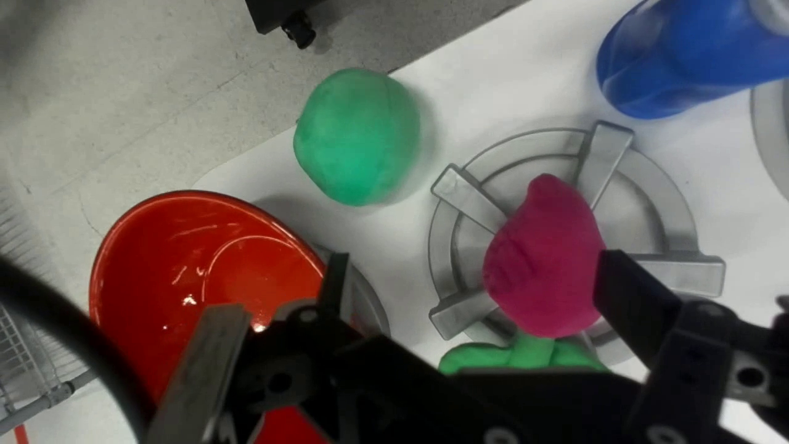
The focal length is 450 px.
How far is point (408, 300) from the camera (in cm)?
27.2
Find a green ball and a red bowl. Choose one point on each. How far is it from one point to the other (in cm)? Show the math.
Green ball: at (357, 130), depth ≈ 20.5 cm
Red bowl: at (195, 251), depth ≈ 27.6 cm
Difference in the image plane ≈ 12.1 cm
Depth difference = 27.6 − 20.5 = 7.1 cm
Distance = √(difference in the image plane² + depth difference²) = √(12.1² + 7.1²) = 14.0 cm
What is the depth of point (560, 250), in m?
0.19
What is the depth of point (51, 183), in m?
0.97
